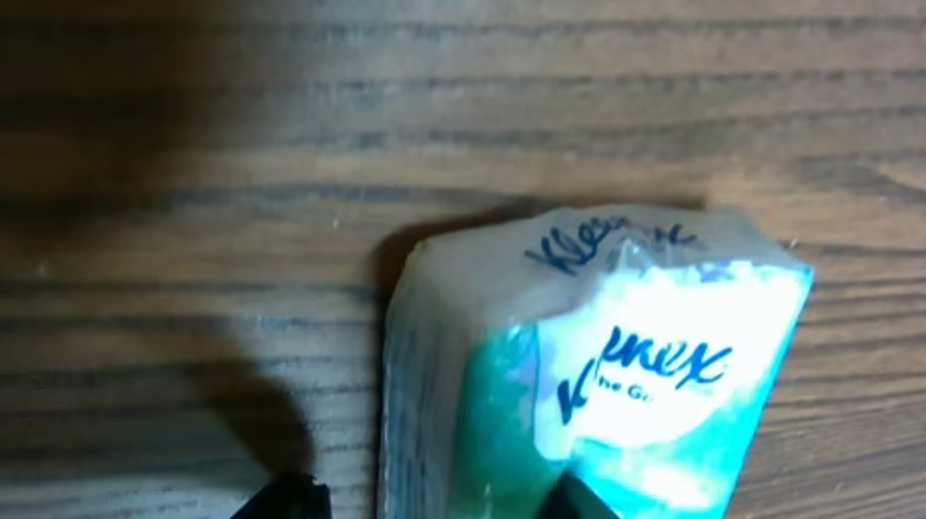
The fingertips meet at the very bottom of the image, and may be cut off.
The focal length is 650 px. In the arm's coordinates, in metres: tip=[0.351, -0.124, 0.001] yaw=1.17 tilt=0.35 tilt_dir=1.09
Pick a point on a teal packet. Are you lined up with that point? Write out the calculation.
Teal packet: at (592, 323)
Spot straight below the gripper: (424, 506)
Error right in the picture ~ 0.017 m
Error up in the picture ~ 0.035 m
Picture right, in the arm's axes = (cos(yaw), sin(yaw)) = (cos(1.17), sin(1.17)) = (0.390, 0.921)
Picture up, in the arm's axes = (-sin(yaw), cos(yaw)) = (-0.921, 0.390)
Move = error right * picture right + error up * picture up = 0.017 * (0.390, 0.921) + 0.035 * (-0.921, 0.390) = (-0.026, 0.029) m
Goal = tip + move = (0.351, -0.124) + (-0.026, 0.029) = (0.325, -0.095) m
Distance to move = sqrt((-0.026)**2 + 0.029**2) = 0.039 m
Lined up (within 0.02 m)? 0.039 >= 0.02, so no
